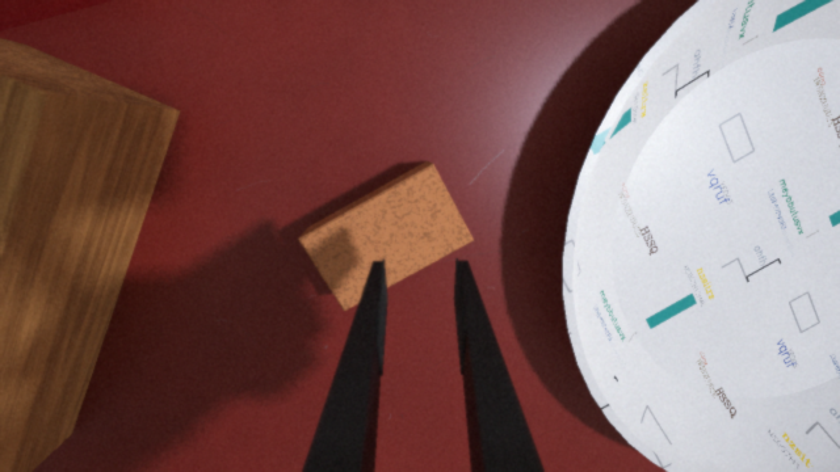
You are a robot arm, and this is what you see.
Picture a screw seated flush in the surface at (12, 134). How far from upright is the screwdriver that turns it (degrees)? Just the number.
0
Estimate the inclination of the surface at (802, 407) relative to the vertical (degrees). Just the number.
55
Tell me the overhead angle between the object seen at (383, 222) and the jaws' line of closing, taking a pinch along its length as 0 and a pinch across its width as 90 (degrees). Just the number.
28
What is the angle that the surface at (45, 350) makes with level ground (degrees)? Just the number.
90
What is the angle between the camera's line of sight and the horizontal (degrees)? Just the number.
77
